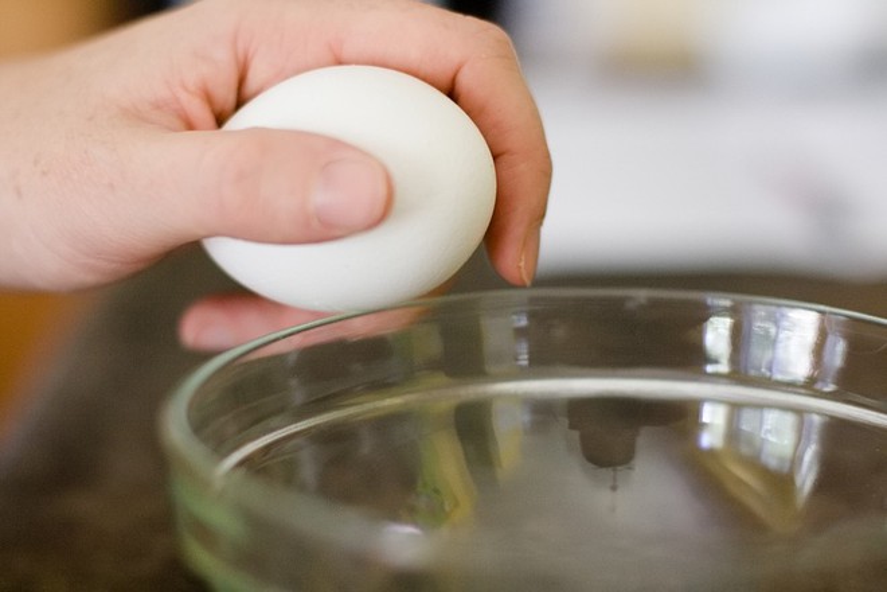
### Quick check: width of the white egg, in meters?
0.046 m.

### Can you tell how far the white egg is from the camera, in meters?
0.300 m.

